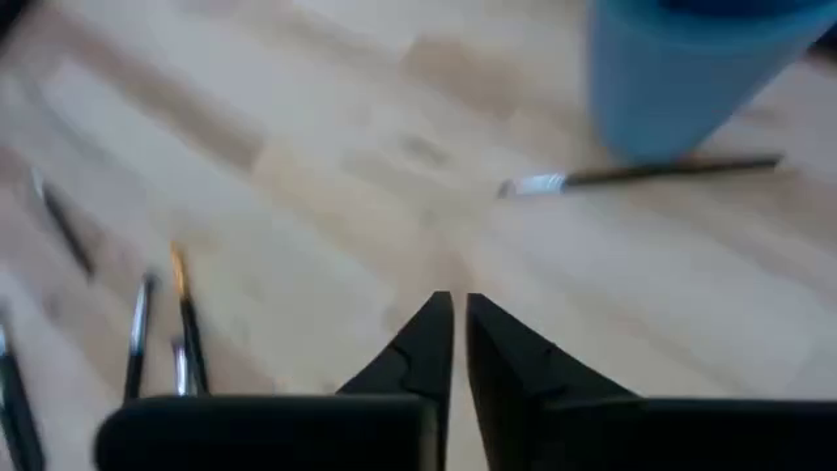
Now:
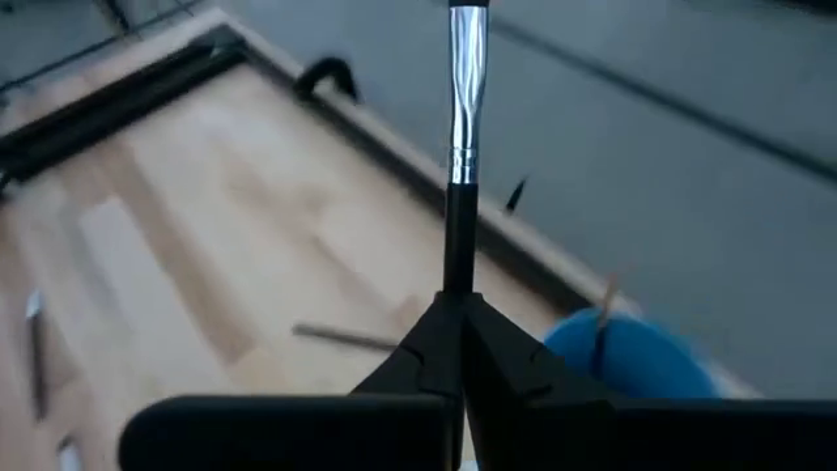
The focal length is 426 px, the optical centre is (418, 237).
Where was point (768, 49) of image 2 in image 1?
out of view
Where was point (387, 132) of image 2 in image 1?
out of view
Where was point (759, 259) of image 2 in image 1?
out of view
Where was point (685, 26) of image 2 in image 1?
out of view
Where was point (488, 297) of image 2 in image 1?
[517, 2]
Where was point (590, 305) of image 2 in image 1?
out of view
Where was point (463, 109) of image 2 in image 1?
out of view
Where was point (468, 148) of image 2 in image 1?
out of view
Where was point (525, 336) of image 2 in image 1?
on the gripper
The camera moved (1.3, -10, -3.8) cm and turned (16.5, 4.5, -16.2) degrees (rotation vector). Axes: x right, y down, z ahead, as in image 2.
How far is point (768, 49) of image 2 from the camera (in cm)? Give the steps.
In image 1: out of view, so can't triangulate
Depth by eye ≈ 182.8 cm
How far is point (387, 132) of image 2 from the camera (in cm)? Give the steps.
In image 1: out of view, so can't triangulate
Depth by eye ≈ 47.0 cm
